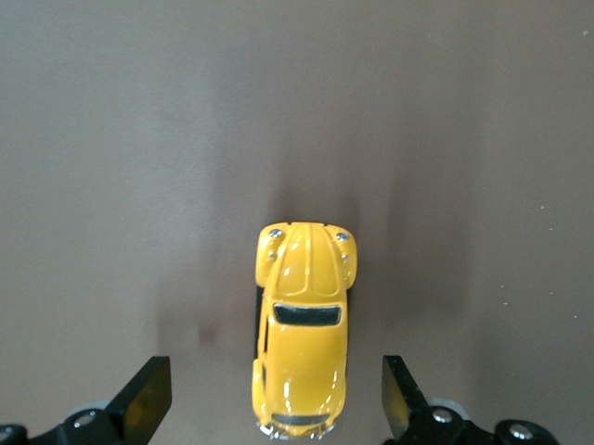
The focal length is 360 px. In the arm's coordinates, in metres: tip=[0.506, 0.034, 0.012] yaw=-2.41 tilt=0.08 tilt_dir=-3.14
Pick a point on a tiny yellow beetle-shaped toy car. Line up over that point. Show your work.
Tiny yellow beetle-shaped toy car: at (302, 332)
Where the gripper would land: (277, 362)
Offset right in the image ≈ 0.011 m
Offset up in the image ≈ 0.018 m
Image right, in the arm's axes = (cos(yaw), sin(yaw)) = (cos(-2.41), sin(-2.41)) = (-0.744, -0.668)
Image up, in the arm's axes = (-sin(yaw), cos(yaw)) = (0.668, -0.744)
Move = offset right × image right + offset up × image up = 0.011 × (-0.744, -0.668) + 0.018 × (0.668, -0.744) = (0.004, -0.021) m
New position = tip + move = (0.506, 0.034) + (0.004, -0.021) = (0.510, 0.013) m
Length of the move = √(0.004² + (-0.021)²) = 0.021 m
Lined up already (within 0.02 m)? 0.021 ≥ 0.02, so no
